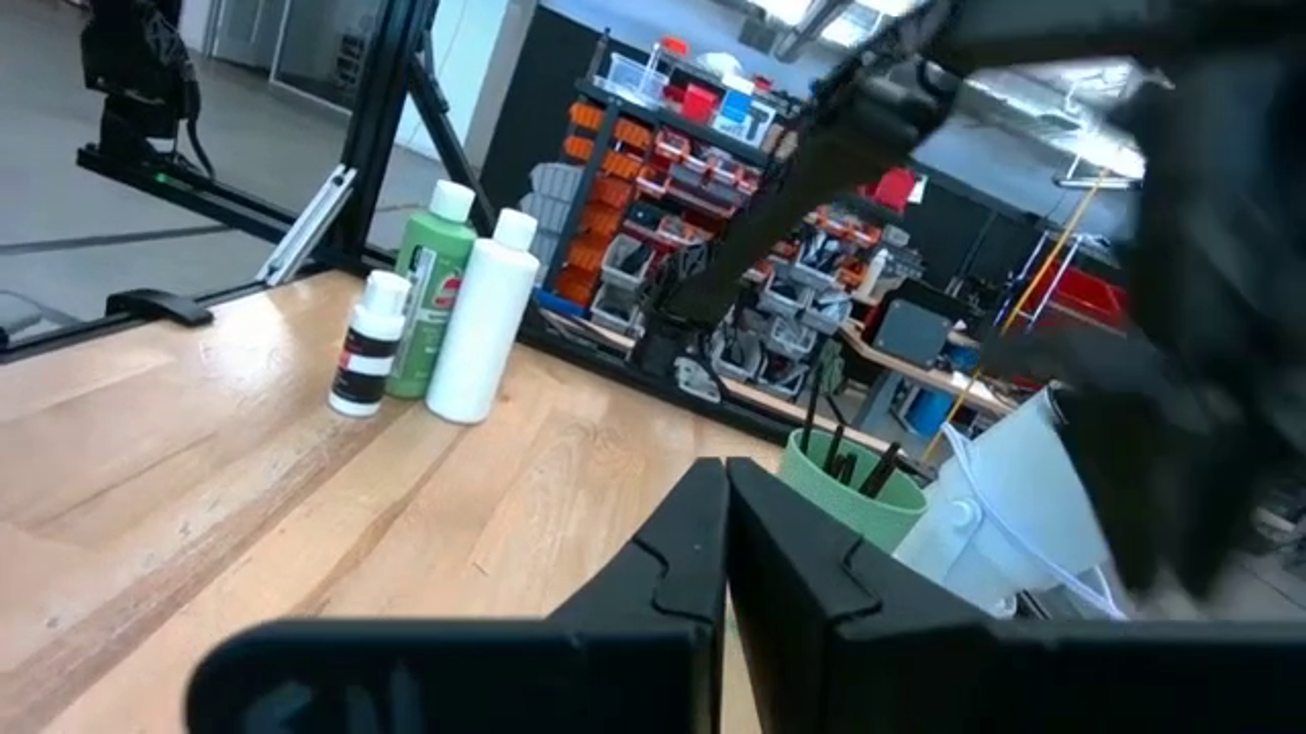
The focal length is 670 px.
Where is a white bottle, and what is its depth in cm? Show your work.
Pixel: (492, 302)
Edges: (451, 421), (521, 212)
Span in pixels = √((521 - 451)² + (421 - 212)²) = 220 px
True span ≈ 16.5 cm
Depth = focal length × true span / span in pixels = 670 × 16.5 / 220 = 50.2 cm
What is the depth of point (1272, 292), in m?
0.237
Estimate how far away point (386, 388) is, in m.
0.491
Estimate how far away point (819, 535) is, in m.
0.076
